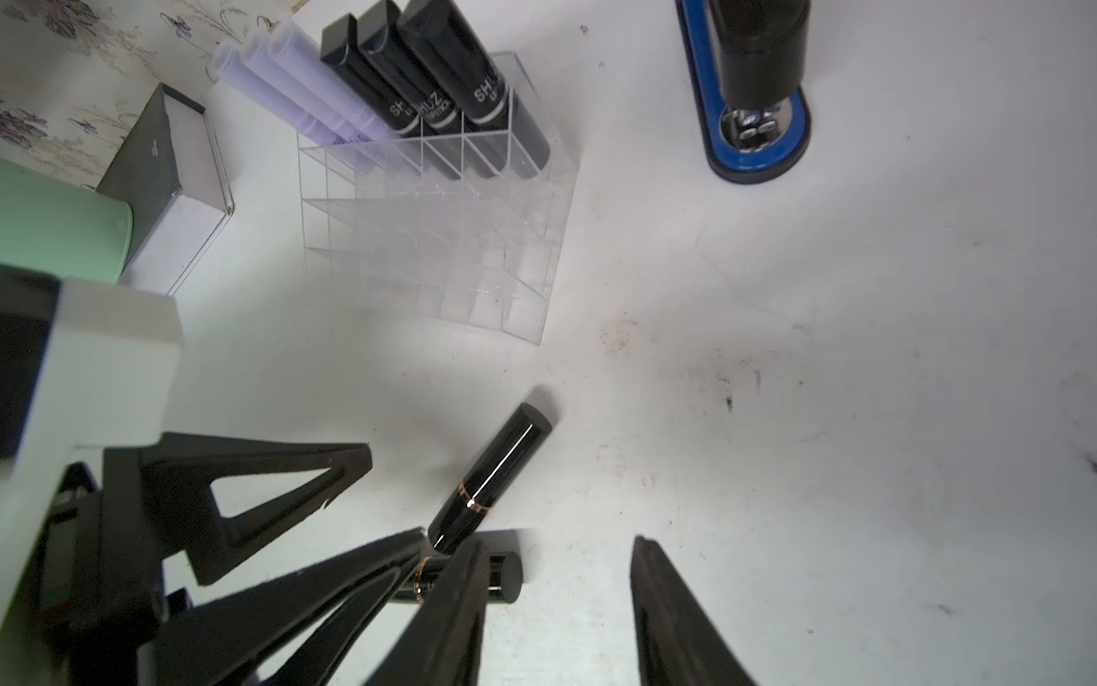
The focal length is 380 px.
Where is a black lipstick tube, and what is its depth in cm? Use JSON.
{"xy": [432, 24], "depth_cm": 12.4}
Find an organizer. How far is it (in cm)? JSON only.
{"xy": [443, 255], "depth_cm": 24.0}
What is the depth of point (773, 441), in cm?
15.3
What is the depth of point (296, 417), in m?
0.278
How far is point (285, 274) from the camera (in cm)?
31.5
